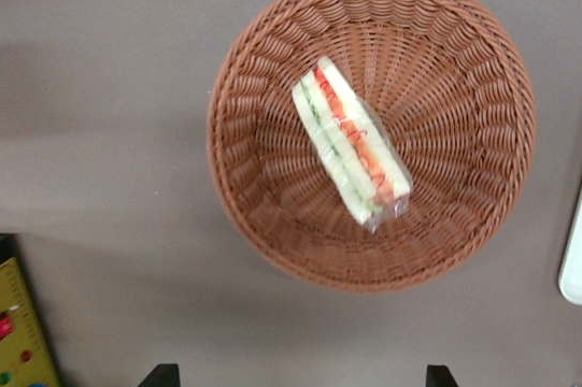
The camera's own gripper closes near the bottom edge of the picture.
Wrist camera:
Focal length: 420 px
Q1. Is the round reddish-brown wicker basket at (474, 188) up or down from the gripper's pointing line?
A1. up

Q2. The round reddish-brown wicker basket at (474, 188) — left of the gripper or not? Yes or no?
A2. no

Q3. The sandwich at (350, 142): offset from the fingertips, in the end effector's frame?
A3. 0.9 inches to the right, 3.8 inches up and 7.3 inches forward

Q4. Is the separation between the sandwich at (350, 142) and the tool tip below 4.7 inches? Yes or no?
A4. no

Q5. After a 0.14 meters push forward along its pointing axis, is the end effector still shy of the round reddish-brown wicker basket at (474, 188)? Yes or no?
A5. yes

